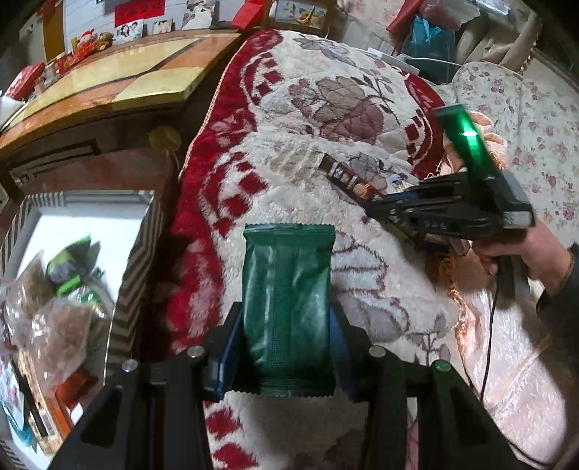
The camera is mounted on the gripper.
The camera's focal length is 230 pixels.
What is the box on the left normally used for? Holding or storing items
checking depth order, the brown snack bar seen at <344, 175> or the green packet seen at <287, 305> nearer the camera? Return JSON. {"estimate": "green packet"}
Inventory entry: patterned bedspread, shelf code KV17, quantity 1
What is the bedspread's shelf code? KV17
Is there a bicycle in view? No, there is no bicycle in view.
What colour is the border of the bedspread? The border is dark red.
